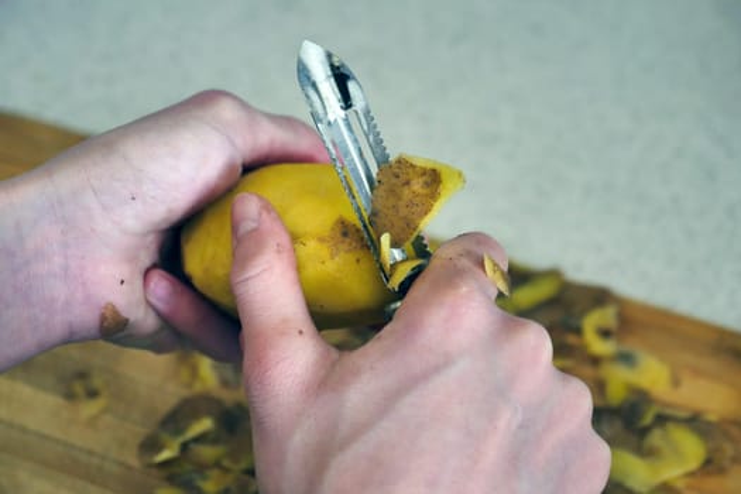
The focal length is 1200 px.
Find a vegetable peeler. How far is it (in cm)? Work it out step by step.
Pixel: (347, 137)
Edge pixels: (311, 41), (387, 281)
Size in the image = √((387 - 311)² + (281 - 41)²) = 252 px
True size ≈ 8.5 cm
Depth = focal length · true size / size in the image = 1200 · 8.5 / 252 = 40.5 cm
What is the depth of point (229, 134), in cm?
47.0
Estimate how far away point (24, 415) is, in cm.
53.3
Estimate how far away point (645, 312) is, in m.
0.583
